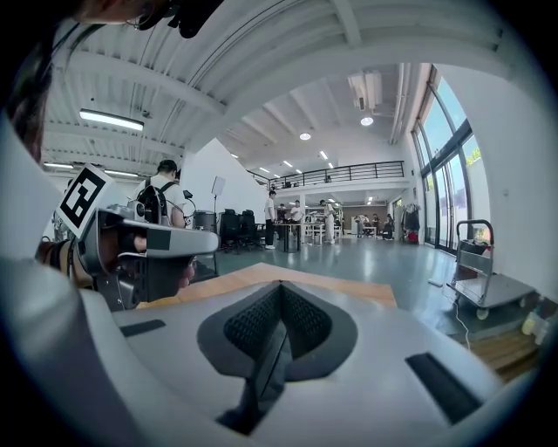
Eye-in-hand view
> what depth is the surface at (279, 278) at
Approx. 85 centimetres.
> delta depth the surface at (187, 132) vs the surface at (173, 300)?
Approx. 160 centimetres.
> Let me know the depth of the surface at (211, 229).
Approx. 306 centimetres.
> what is distance of the surface at (250, 99) to the camera
Approx. 136 centimetres.
